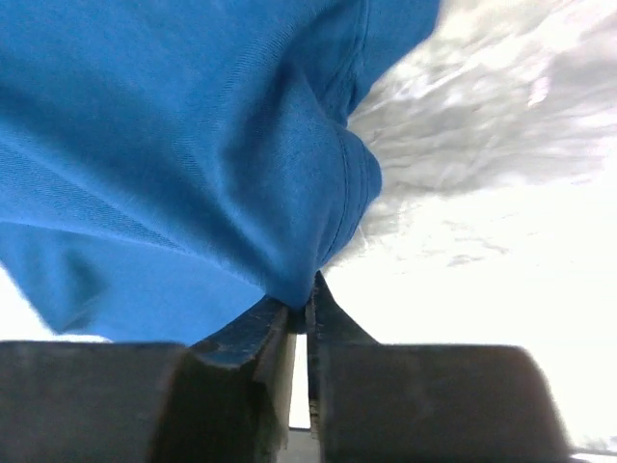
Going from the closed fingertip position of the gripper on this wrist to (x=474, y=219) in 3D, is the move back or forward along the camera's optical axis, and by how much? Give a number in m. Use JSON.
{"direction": "forward", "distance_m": 0.023}

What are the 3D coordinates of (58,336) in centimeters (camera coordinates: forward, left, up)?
(24.1, 16.6, -6.9)

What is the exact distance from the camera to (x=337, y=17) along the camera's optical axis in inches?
4.98

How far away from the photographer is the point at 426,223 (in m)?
0.176

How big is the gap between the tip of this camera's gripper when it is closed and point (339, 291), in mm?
68

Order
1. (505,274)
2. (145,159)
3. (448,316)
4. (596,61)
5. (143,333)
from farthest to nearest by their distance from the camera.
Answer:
1. (143,333)
2. (448,316)
3. (505,274)
4. (145,159)
5. (596,61)

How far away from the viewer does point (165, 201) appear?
0.156 metres

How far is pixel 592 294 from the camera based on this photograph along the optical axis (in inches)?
7.49

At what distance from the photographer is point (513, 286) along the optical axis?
7.63 inches

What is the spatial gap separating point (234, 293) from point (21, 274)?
12.5 cm

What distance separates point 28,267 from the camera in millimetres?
214

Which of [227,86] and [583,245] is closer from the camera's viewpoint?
[227,86]

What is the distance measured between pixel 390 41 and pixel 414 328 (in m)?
0.158

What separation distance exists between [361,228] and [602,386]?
0.194 metres

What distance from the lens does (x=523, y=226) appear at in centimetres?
17.1

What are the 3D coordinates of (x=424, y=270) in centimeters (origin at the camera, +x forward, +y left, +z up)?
(19.4, -5.6, -2.1)

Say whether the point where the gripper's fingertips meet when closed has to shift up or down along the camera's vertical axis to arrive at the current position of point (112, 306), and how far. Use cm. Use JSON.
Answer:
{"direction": "down", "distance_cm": 3.0}

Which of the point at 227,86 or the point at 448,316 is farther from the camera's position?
the point at 448,316

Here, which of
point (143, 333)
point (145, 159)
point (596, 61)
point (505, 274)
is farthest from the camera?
point (143, 333)

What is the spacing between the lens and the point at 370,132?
153 millimetres

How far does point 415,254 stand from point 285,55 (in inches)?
4.35

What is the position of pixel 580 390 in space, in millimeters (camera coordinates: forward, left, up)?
(241, -171, -104)

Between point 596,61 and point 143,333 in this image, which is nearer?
point 596,61

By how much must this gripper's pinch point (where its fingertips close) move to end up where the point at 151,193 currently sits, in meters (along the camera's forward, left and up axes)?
(0.007, 0.063, 0.033)

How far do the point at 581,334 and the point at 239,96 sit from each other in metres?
0.218

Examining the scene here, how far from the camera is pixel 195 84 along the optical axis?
0.141 m

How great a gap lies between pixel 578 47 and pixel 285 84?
9.9 centimetres
